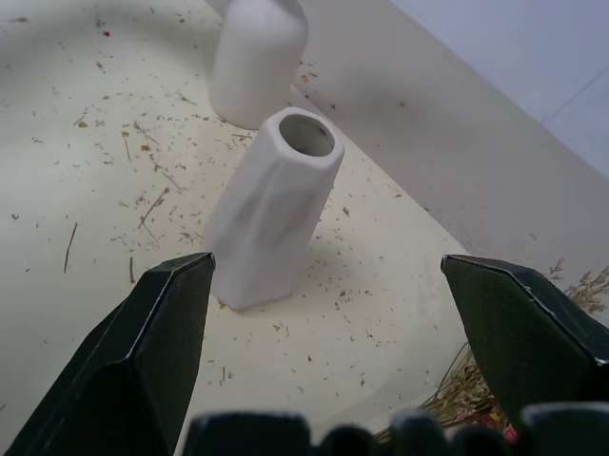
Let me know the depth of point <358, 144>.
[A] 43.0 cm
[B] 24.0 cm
A
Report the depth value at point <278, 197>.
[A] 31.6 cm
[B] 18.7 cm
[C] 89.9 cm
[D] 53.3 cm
B
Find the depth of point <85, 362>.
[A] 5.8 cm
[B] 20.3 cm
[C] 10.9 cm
A
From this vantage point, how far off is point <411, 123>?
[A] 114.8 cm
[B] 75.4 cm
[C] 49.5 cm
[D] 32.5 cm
C
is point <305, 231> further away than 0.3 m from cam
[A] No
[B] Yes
A
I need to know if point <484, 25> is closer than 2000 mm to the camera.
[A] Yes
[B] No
A
